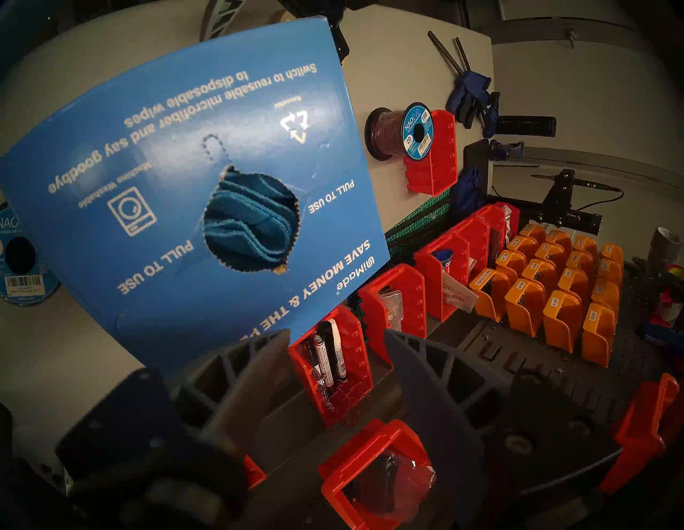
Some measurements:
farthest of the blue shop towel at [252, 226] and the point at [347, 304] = point at [347, 304]
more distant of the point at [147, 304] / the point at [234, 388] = point at [147, 304]
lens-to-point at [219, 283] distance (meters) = 0.137
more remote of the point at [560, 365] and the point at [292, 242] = point at [560, 365]
